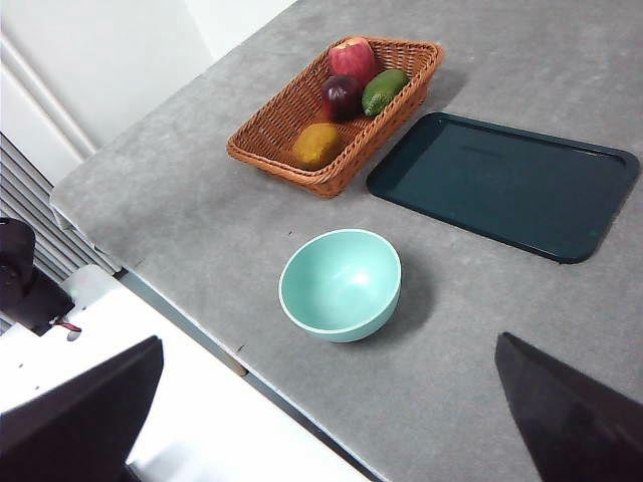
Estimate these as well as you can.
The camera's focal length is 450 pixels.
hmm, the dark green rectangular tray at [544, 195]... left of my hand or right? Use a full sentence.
The dark green rectangular tray lies to the gripper's right.
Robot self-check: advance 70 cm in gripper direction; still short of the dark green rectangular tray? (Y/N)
N
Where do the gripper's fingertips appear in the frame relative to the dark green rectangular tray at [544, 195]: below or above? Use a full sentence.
The gripper's fingertips appear below the dark green rectangular tray at [544, 195] in the frame.
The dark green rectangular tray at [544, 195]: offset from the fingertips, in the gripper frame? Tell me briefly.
Move 22.9 cm right, 6.0 cm down and 36.6 cm forward.
